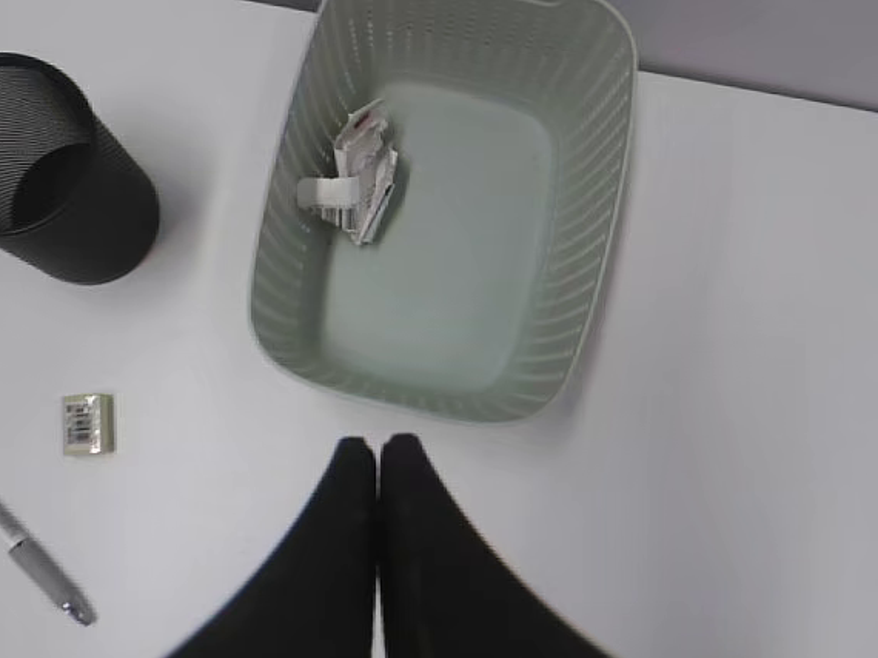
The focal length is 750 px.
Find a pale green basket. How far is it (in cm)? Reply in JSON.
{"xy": [458, 318], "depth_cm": 40.1}
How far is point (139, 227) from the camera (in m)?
0.380
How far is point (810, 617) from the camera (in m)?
0.388
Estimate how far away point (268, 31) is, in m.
0.414
